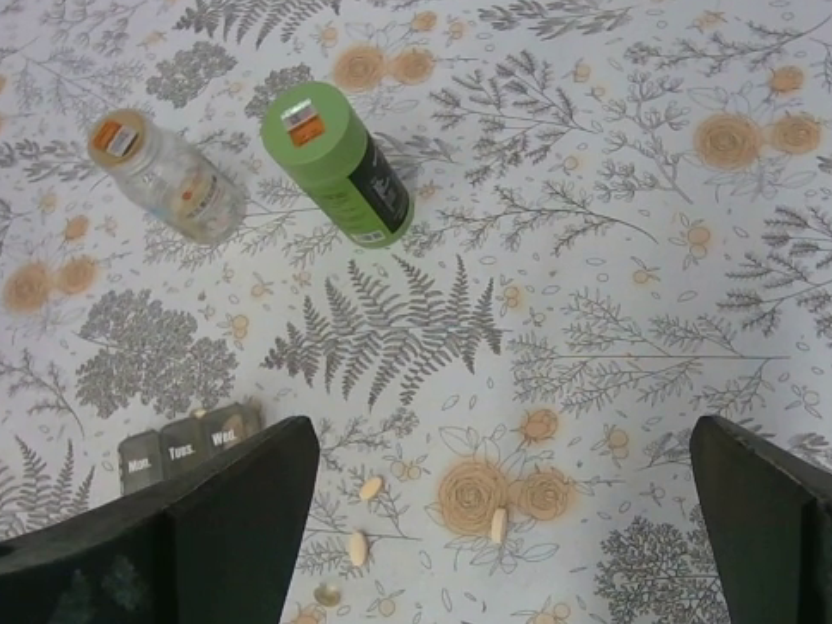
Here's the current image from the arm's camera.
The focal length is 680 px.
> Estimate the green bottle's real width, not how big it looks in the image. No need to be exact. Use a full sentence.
The green bottle is roughly 5 cm across.
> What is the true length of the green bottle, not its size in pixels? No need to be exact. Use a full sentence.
From one end to the other, the green bottle is roughly 11 cm.
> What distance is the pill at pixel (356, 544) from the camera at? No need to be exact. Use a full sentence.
The depth at the pill at pixel (356, 544) is 38 cm.
